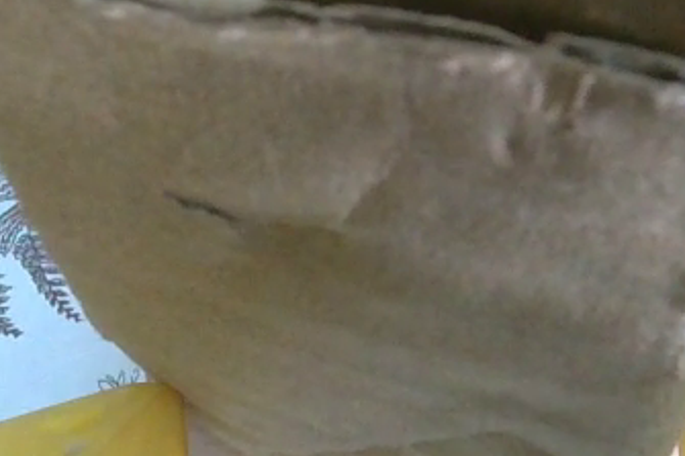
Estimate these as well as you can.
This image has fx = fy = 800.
### How far apart are the jaw tips and the paper box located at 375,39? Answer in centimeters. Format: JSON
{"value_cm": 5.6}

